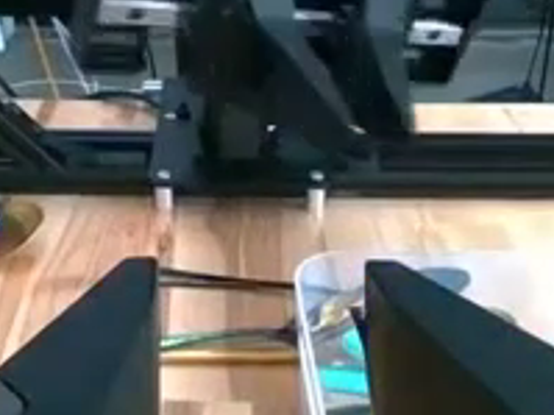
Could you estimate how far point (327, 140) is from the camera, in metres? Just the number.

0.324

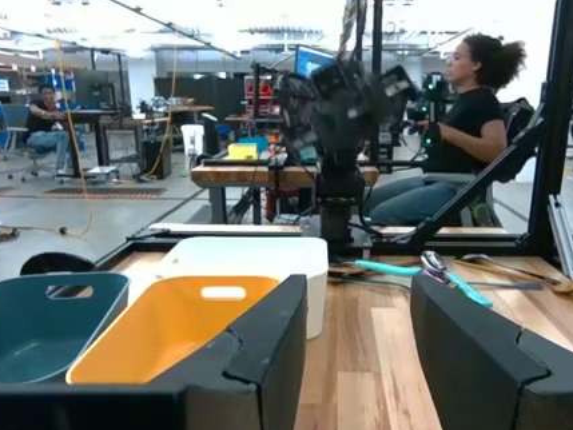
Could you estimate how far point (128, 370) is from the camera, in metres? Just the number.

0.394

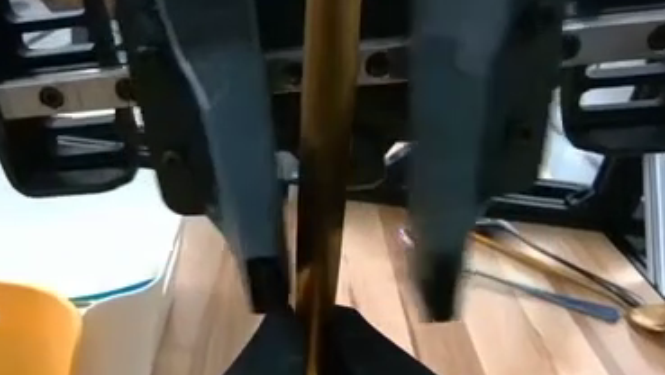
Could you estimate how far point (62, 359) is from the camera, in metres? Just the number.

0.245

